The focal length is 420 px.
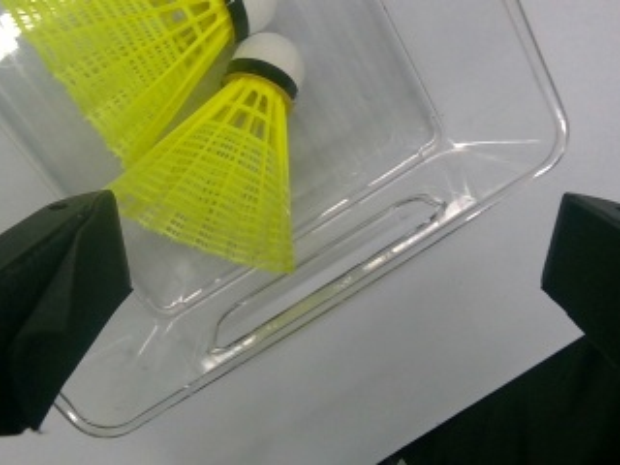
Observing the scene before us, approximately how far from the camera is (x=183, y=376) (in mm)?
198

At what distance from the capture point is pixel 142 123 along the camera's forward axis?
0.132 metres

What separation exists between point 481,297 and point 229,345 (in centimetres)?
12.5

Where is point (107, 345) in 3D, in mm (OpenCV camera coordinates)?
(-91, 51, 190)

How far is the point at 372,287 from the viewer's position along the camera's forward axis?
0.200m

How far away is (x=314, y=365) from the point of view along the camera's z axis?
0.674 feet

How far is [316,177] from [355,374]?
0.101 m

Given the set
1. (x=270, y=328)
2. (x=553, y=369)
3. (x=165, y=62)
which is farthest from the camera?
(x=553, y=369)

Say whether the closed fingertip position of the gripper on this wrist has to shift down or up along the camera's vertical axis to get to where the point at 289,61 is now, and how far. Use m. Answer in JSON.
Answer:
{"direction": "up", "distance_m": 0.055}

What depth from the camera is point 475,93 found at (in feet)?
0.603

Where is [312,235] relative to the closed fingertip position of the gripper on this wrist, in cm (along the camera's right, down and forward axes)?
(-0.5, 0.6, 8.2)

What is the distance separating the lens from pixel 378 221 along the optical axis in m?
0.192

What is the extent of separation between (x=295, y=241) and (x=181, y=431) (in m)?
0.110

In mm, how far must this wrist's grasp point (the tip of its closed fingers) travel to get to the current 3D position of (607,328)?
62

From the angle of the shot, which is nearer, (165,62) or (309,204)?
(165,62)

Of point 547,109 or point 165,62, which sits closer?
point 165,62

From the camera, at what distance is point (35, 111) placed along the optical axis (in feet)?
0.537

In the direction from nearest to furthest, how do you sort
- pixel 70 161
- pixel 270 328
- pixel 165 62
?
pixel 165 62, pixel 70 161, pixel 270 328

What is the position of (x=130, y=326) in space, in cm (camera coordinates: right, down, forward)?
(-8.0, 4.2, 18.9)

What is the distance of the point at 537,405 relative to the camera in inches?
9.05

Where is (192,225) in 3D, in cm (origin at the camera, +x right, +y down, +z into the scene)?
(-3.7, -0.2, 13.5)

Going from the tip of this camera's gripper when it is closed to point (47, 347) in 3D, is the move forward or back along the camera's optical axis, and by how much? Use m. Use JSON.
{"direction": "back", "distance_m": 0.042}

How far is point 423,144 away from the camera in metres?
0.186

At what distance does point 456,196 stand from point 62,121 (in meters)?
0.170

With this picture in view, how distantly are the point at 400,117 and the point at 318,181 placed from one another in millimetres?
45

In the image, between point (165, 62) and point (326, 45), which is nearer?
point (165, 62)
